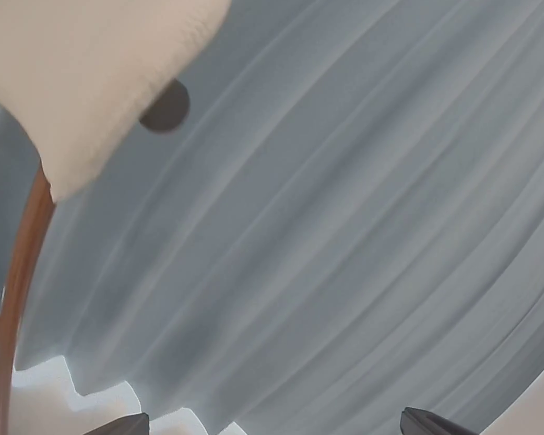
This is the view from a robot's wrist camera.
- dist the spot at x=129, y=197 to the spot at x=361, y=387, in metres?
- 0.884m
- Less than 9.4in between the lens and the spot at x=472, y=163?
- No
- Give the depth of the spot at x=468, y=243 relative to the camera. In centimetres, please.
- 66.0cm
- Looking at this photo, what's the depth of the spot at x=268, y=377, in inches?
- 24.8in
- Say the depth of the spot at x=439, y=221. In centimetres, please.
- 58.5cm
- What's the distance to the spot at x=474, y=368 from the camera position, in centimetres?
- 86.4cm
